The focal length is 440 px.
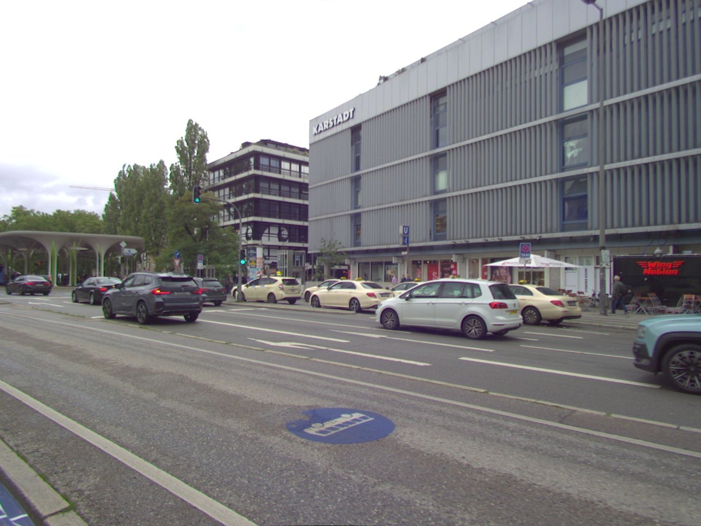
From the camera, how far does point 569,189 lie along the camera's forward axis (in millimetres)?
30536

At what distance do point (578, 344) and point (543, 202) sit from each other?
22.8m

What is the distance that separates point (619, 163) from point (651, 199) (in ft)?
9.21

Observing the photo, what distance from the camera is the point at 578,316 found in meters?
15.8

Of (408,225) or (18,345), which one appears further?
(408,225)

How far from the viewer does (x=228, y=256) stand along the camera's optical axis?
3865 centimetres

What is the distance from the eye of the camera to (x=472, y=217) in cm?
3612

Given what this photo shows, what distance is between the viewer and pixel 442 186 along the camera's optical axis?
3945 cm

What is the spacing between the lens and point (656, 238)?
26.7 metres

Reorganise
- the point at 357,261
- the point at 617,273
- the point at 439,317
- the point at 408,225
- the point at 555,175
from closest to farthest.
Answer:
1. the point at 439,317
2. the point at 617,273
3. the point at 555,175
4. the point at 408,225
5. the point at 357,261

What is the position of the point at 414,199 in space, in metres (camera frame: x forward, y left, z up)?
(40.51, -5.82, 5.69)

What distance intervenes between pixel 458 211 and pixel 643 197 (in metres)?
13.1

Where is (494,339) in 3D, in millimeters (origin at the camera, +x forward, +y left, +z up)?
(11124, -3588, -1856)

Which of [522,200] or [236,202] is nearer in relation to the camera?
[522,200]

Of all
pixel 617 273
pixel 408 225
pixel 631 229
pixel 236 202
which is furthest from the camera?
pixel 236 202

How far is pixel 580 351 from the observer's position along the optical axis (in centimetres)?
1016

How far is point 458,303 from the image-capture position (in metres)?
11.8

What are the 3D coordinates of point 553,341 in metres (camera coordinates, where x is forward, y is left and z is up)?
(12.02, -5.42, -2.04)

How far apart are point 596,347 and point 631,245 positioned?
20.5 metres

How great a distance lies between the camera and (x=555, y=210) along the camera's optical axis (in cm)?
3060

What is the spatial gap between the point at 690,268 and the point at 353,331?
17.6 metres

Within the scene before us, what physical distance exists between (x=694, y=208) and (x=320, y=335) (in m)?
23.9
